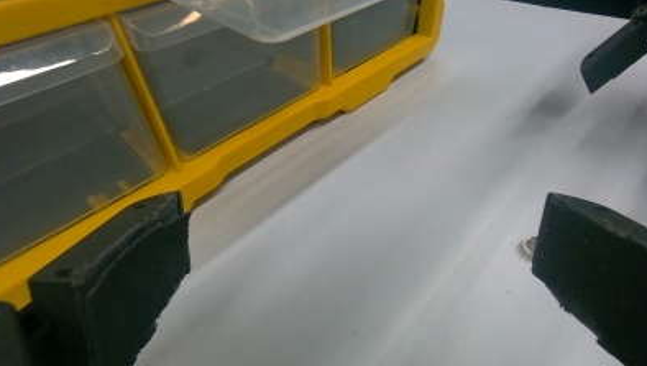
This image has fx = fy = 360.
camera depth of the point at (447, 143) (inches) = 9.7
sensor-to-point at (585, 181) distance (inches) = 8.4
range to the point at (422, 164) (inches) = 9.1
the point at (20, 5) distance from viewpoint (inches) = 4.7
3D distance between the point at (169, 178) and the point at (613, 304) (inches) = 7.4
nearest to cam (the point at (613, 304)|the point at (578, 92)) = point at (613, 304)
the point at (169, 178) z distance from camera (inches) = 7.6
